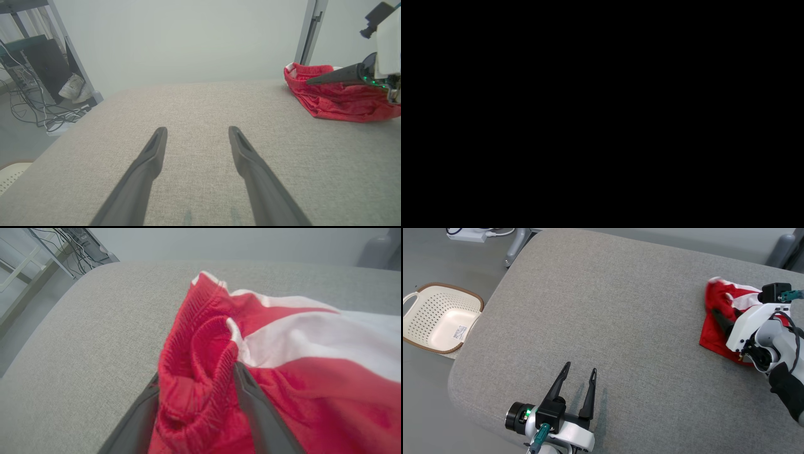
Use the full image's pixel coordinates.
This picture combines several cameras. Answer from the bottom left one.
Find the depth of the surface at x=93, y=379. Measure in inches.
7.3 in
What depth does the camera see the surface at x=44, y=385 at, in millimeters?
215 mm
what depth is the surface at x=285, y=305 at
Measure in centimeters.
14.2 cm
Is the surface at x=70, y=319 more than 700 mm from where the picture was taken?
no
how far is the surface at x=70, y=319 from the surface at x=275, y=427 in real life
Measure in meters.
0.390 m
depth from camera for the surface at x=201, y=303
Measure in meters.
0.127 m
